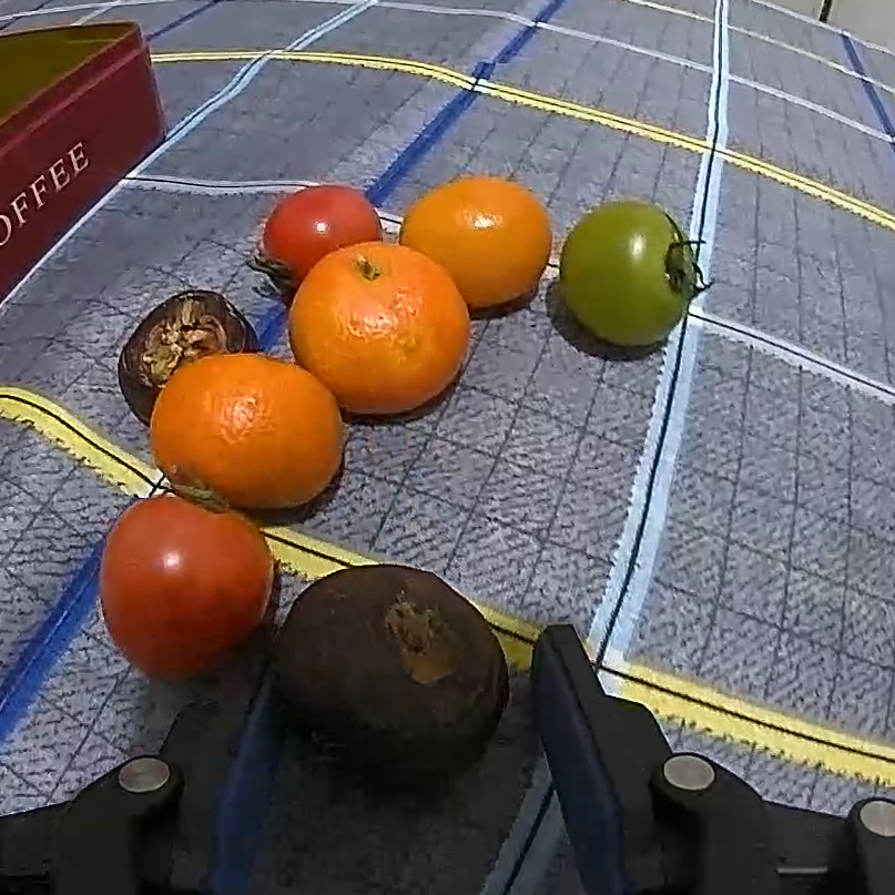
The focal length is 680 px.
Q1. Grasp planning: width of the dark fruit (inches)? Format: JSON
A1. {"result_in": 1.5}

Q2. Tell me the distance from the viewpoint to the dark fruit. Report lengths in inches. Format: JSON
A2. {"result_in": 3.8}

